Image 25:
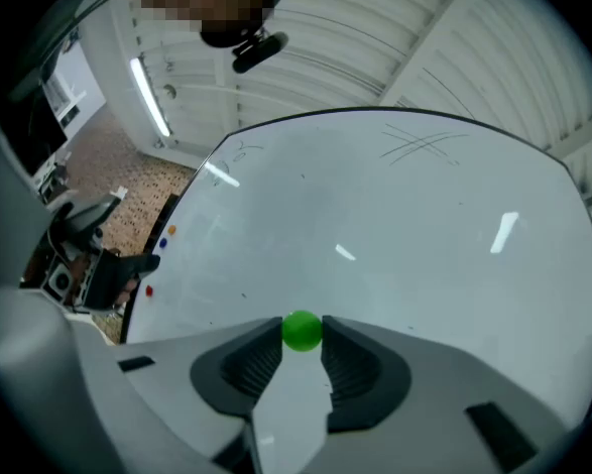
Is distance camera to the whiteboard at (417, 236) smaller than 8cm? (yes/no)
no
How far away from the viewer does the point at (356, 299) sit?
The range from the camera to the point at (356, 299) is 14.4cm.
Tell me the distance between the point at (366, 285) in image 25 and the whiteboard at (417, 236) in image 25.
Taking depth into account, the point at (366, 285) in image 25 and the whiteboard at (417, 236) in image 25 are 8.3cm apart.
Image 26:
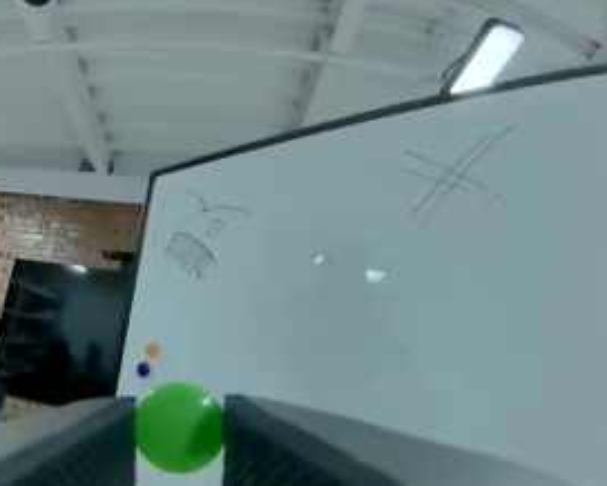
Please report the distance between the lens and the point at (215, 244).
Along the camera's viewing axis, the point at (215, 244) is 61.1cm out.
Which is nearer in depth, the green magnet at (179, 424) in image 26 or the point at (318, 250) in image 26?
Measured from the camera, the closer of the green magnet at (179, 424) in image 26 and the point at (318, 250) in image 26 is the green magnet at (179, 424) in image 26.
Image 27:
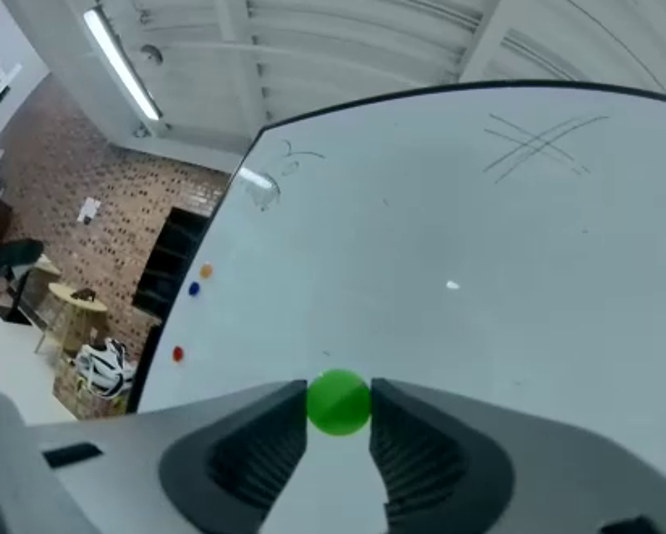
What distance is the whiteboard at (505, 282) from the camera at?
The depth of the whiteboard at (505, 282) is 21.2cm.
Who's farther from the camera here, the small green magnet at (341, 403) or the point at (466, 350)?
Comparing how far the small green magnet at (341, 403) and the point at (466, 350) are from the camera, the farther is the point at (466, 350).
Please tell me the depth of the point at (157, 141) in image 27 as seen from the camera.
The point at (157, 141) in image 27 lies at roughly 250.5cm from the camera.
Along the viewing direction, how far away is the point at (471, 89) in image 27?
The distance between the camera and the point at (471, 89) in image 27 comes out to 32.0cm.
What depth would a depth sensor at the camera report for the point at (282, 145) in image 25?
The camera sees the point at (282, 145) in image 25 at a depth of 31.7cm.
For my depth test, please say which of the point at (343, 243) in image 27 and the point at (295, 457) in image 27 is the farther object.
When the point at (343, 243) in image 27 and the point at (295, 457) in image 27 are compared by camera distance, the farther is the point at (343, 243) in image 27.
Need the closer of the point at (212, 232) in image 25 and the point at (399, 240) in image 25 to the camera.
Between the point at (212, 232) in image 25 and the point at (399, 240) in image 25, the one closer to the camera is the point at (399, 240) in image 25.
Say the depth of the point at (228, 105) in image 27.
The point at (228, 105) in image 27 has a depth from the camera of 202.1cm.
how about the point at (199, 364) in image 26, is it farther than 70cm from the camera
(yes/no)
no
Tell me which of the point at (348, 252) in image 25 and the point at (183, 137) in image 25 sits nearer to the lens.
Out of the point at (348, 252) in image 25 and the point at (183, 137) in image 25, closest to the camera is the point at (348, 252) in image 25.
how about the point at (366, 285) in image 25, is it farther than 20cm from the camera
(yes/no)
no
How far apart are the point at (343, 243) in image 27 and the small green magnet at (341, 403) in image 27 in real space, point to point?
The segment joining the point at (343, 243) in image 27 and the small green magnet at (341, 403) in image 27 has a length of 24.1cm.
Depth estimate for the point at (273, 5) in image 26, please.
In camera coordinates, the point at (273, 5) in image 26 has a depth of 145.6cm.
